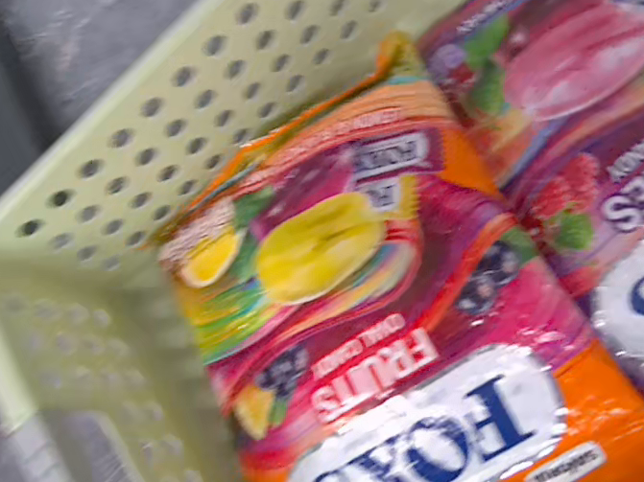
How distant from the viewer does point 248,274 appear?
244 mm

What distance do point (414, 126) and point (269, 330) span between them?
86 millimetres

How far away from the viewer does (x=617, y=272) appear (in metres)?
0.208

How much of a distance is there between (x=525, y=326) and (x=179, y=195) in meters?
0.138

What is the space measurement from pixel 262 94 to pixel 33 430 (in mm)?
138

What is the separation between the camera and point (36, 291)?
0.231 metres

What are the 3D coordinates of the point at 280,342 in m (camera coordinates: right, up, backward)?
(-0.016, -0.034, -0.235)

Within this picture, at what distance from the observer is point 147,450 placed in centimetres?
22.1

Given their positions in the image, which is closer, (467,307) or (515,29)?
(467,307)

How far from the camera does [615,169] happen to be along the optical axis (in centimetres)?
21.3

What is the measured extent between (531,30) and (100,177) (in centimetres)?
16.5

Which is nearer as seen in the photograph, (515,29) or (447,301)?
(447,301)

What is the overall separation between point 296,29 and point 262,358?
0.376 ft

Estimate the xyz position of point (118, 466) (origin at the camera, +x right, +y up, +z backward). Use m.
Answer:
(-0.065, -0.067, -0.204)

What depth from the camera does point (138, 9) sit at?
1.084 feet

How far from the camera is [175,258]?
0.259 meters

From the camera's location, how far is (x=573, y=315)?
0.204 meters

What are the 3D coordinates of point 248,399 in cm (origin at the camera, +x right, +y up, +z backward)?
(-2.8, -5.4, -23.8)

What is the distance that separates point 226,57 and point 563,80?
0.388 ft

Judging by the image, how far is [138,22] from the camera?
1.077ft
